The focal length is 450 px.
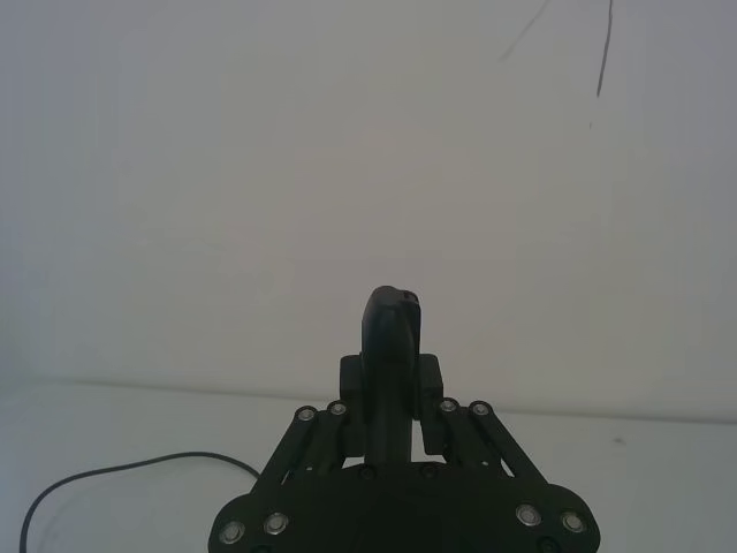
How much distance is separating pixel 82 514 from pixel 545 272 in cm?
49.8

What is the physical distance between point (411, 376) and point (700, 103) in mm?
352

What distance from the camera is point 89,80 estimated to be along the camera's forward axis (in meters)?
0.465

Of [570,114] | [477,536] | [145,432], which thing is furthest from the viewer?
[145,432]

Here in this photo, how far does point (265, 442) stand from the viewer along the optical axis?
19.14 inches

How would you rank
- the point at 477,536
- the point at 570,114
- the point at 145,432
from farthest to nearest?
the point at 145,432, the point at 570,114, the point at 477,536

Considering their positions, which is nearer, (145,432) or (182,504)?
(182,504)

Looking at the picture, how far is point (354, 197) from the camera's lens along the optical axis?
1.456 ft

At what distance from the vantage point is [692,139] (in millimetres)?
355

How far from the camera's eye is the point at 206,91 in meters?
0.441

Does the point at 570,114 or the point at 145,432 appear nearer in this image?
the point at 570,114

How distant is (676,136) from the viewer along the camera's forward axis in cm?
35.7

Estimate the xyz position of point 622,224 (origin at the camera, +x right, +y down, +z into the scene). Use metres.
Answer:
(0.219, -0.046, 0.392)

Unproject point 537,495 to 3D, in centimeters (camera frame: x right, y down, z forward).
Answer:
(3.8, 5.1, 10.3)

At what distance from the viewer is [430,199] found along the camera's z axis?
0.425m

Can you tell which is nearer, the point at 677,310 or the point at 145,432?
the point at 677,310

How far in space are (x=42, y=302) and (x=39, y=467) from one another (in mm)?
231

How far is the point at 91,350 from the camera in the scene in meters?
0.638

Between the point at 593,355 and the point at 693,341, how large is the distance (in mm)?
88

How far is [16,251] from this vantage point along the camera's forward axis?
0.592 metres

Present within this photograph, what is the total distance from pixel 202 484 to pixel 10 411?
369mm

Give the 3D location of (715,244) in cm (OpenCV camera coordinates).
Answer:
(29.4, -2.7, 38.2)

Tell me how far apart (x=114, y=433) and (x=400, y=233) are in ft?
1.348
